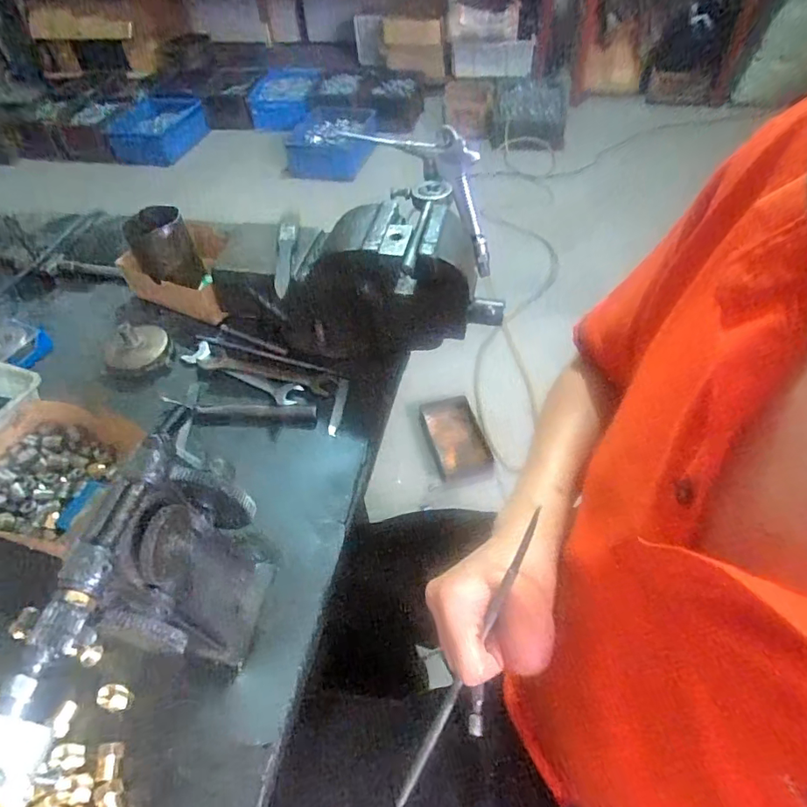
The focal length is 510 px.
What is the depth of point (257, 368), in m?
0.605
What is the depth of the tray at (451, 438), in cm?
129.3
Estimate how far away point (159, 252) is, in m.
0.663
